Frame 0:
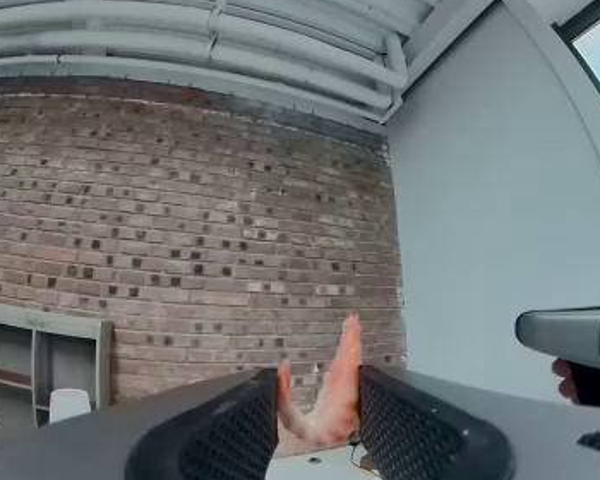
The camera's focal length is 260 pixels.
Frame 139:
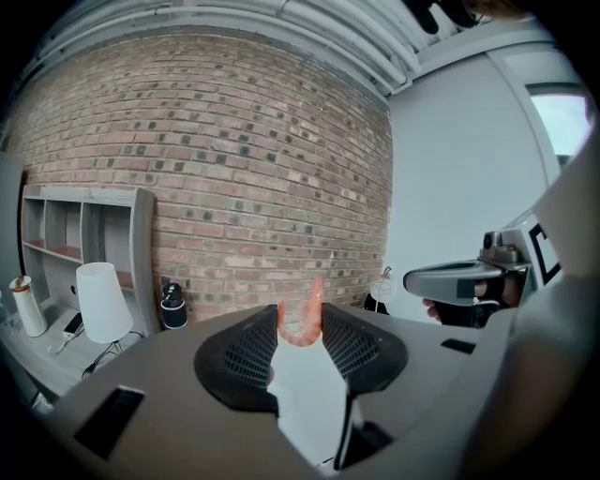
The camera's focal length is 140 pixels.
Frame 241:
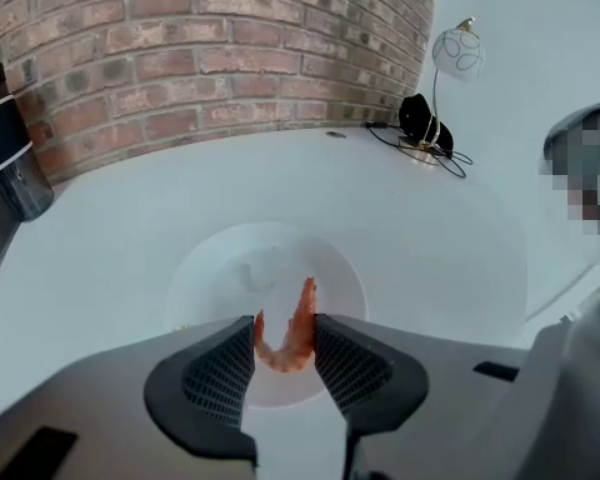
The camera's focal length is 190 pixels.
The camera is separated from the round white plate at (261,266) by 0.162 m.
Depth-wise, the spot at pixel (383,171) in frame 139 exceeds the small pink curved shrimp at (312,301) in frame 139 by 0.791 m.
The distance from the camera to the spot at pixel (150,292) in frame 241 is 0.129 m.
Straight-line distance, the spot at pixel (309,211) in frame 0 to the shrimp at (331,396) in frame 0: 1.198 m.
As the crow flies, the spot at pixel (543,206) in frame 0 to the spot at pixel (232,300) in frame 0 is 1.307 m.
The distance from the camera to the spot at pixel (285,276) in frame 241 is 0.160 m.
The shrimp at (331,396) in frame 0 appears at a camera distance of 0.111 m.
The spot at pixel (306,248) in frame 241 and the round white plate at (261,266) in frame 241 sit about 0.045 m from each other.
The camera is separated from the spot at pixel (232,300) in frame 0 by 1.052 m.
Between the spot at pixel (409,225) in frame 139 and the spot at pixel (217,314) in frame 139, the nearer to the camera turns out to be the spot at pixel (217,314) in frame 139.
